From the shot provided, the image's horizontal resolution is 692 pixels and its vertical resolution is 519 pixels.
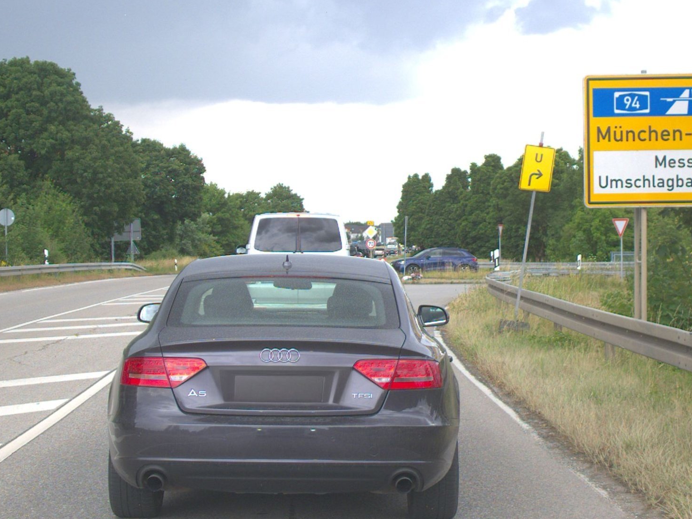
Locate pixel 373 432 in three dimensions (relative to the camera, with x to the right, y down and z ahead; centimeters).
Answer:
(13, 79, 748)

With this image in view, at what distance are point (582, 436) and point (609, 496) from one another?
2156 millimetres

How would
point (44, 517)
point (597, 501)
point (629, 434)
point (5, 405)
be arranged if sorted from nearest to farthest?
point (44, 517)
point (597, 501)
point (629, 434)
point (5, 405)

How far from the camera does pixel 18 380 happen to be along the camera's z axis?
1674cm

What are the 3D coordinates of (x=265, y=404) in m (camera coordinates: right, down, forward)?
(-0.37, 0.67, 7.48)

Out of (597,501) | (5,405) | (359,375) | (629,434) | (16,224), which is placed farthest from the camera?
(16,224)

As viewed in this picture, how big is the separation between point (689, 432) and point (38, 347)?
12.5m

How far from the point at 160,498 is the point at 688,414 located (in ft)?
17.3

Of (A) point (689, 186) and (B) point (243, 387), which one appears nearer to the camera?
(B) point (243, 387)

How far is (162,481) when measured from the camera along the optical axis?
24.5 ft

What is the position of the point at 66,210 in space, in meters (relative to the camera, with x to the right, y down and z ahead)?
(-13.37, -2.32, 77.03)

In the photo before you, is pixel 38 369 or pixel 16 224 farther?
pixel 16 224

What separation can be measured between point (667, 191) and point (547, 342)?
8.20 ft

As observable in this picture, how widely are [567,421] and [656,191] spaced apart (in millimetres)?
6379

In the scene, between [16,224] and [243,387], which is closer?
[243,387]

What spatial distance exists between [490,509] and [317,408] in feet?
6.42

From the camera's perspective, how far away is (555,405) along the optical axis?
1345cm

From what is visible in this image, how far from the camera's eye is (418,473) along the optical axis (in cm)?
749

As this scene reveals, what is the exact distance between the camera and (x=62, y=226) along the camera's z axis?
251 ft

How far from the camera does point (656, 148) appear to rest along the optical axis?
18375 mm

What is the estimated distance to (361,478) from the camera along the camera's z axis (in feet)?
24.4

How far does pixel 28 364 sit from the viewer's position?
18.7 meters

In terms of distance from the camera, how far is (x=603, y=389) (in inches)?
541
